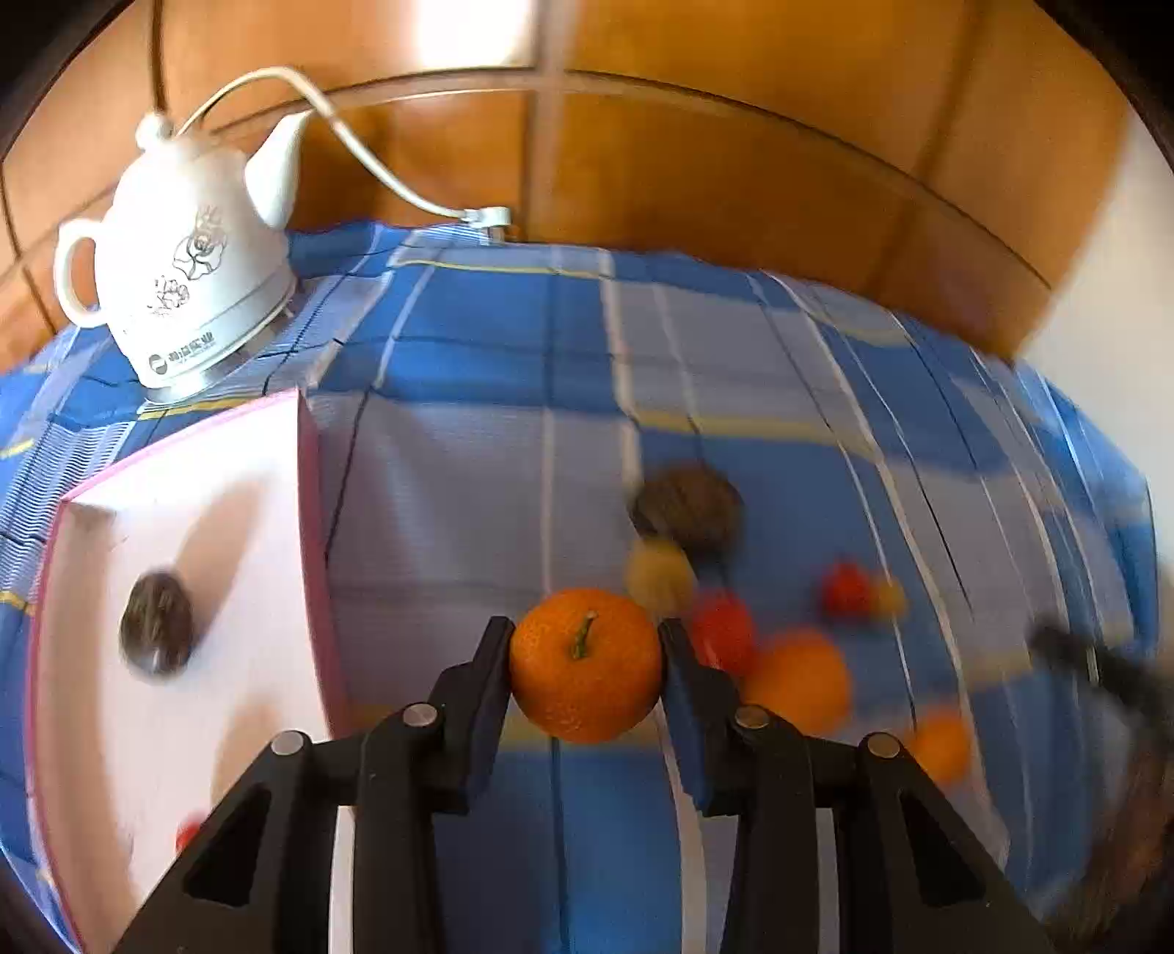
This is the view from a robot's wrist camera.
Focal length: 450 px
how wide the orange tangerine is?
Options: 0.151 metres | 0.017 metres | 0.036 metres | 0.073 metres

0.036 metres

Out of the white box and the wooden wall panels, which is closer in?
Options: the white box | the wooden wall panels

the white box

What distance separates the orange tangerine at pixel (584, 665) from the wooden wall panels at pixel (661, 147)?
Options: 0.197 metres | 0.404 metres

0.404 metres

